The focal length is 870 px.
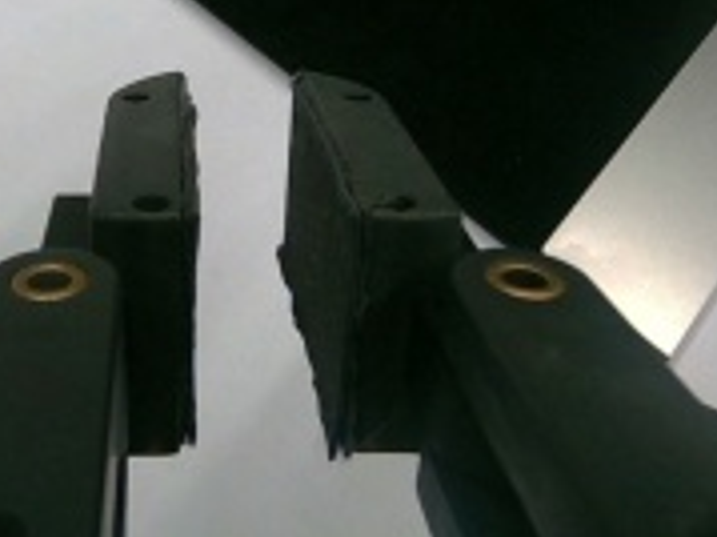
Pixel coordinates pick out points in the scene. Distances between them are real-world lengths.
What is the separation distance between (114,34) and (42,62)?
16 millimetres

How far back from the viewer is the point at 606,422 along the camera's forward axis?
0.065 meters

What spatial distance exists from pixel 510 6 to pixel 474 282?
0.136 m

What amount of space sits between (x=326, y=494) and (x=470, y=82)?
0.091 m

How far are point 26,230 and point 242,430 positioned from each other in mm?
52

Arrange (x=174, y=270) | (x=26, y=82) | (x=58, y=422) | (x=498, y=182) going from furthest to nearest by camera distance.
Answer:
(x=498, y=182) > (x=26, y=82) > (x=174, y=270) > (x=58, y=422)

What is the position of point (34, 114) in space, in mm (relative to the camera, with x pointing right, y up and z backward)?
(-62, 29, -158)

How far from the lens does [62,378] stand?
2.46 inches

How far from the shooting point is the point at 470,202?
17.6 cm

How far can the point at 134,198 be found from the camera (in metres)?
0.083

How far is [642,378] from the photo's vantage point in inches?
2.78

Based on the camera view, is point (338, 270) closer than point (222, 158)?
Yes

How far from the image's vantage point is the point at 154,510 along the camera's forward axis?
0.138m

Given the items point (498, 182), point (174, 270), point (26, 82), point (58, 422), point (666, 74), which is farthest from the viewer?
point (666, 74)

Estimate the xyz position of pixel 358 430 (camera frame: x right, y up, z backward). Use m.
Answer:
(0.000, -0.017, -0.093)

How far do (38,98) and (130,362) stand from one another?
0.312 feet

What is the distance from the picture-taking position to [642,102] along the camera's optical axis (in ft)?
0.649

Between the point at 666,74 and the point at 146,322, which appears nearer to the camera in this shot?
the point at 146,322

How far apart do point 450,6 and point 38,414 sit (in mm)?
158

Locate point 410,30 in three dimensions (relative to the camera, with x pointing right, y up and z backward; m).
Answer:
(0.011, 0.051, -0.189)

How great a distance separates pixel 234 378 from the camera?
0.150 metres

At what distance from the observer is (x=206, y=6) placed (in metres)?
0.178

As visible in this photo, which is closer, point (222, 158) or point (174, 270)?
point (174, 270)
